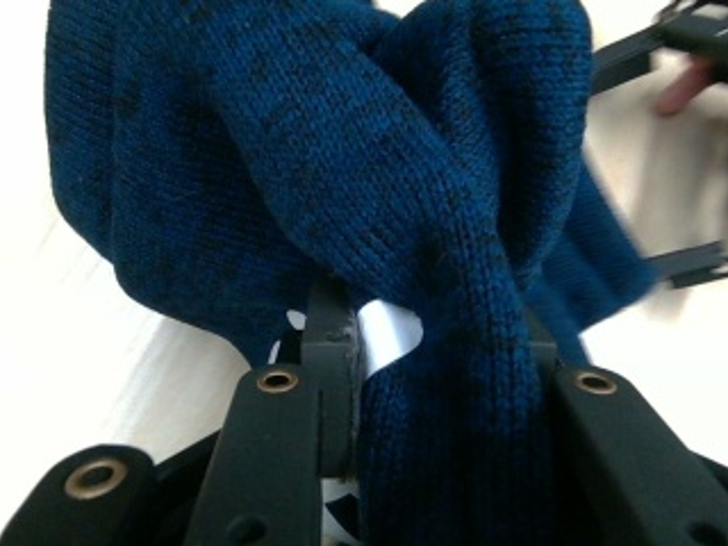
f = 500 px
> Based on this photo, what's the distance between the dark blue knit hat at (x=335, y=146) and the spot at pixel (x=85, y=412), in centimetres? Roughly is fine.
15 cm
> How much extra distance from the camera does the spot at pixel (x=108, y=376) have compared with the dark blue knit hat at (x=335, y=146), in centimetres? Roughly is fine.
9 cm
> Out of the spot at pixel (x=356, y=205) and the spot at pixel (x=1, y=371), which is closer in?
the spot at pixel (x=356, y=205)
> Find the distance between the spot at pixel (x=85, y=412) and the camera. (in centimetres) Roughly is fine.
17 cm
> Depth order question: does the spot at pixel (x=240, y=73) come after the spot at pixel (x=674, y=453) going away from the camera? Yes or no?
yes
